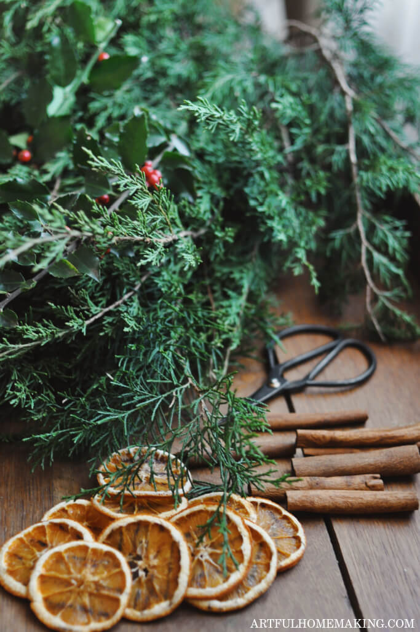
1. how long is the cinnamon stick near (322, 484) actually, not in the image
1. 1 inch
2. 2 inches
3. 4 inches
3.
2. Where along the depth axis is the dried orange slice near (152, 564), counting from the camera?
1. 5 inches
2. 19 inches
3. 10 inches
4. 37 inches
2.
3. How much is the distance from the scissors near (309, 379) to the holly leaf near (133, 142)?
1. 9 inches
2. 6 inches
1.
4. Along the viewing direction, how far away is the scissors?
1. 38 inches
2. 15 inches
3. 24 inches
3.
